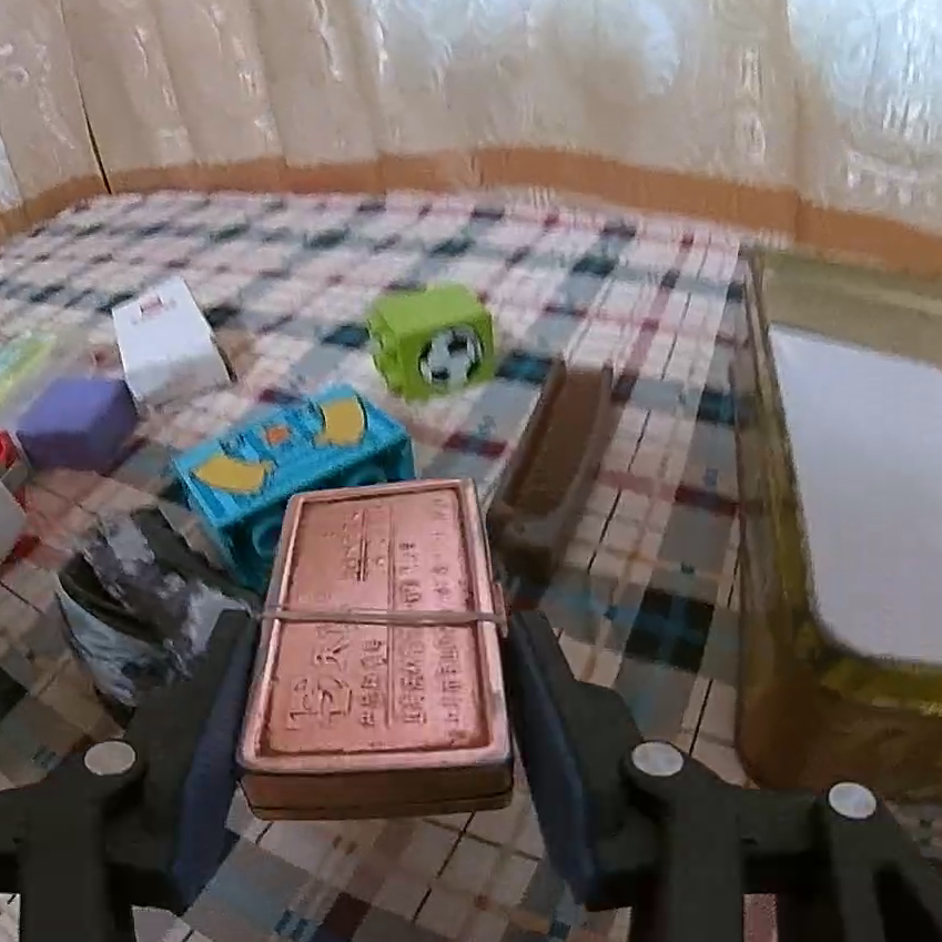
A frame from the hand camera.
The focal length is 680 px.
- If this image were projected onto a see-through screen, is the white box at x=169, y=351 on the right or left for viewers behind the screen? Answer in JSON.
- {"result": "right"}
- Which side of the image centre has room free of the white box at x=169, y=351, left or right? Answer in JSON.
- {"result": "right"}
